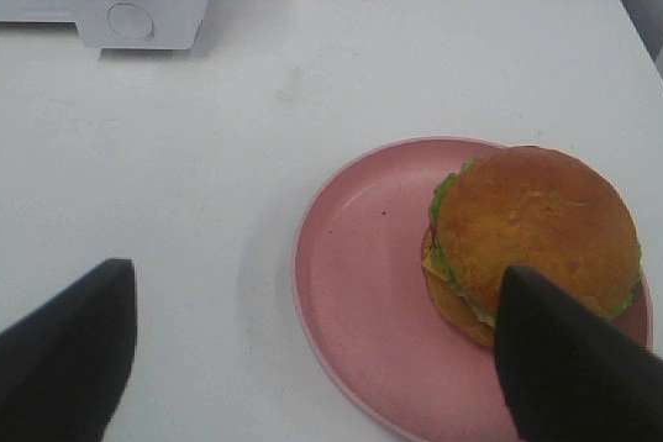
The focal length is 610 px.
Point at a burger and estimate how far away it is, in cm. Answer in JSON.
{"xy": [532, 208], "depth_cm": 30.3}
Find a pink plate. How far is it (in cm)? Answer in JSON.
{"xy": [380, 341], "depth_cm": 35.7}
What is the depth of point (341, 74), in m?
0.521
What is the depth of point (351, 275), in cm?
38.6
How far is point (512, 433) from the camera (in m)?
0.319
